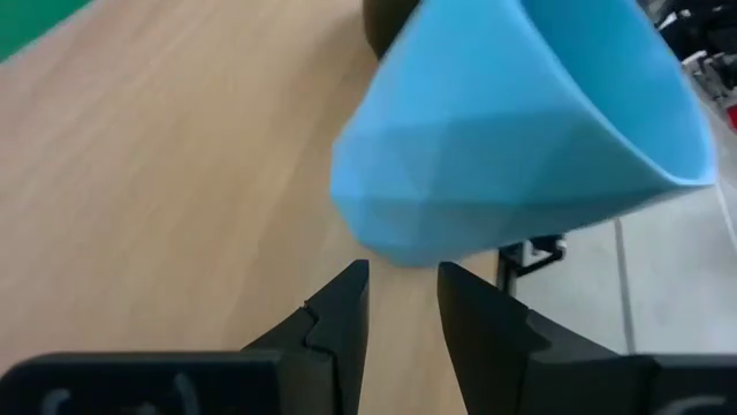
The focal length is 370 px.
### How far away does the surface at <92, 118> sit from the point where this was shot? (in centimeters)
Around 11.5 cm.

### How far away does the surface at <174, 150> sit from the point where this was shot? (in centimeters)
Around 12.4 cm.

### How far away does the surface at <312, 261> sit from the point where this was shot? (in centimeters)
Around 13.4 cm.

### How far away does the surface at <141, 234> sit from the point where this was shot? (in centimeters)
Around 11.0 cm.

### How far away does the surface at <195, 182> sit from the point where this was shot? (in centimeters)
Around 12.4 cm.

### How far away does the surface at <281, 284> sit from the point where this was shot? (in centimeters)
Around 12.5 cm.

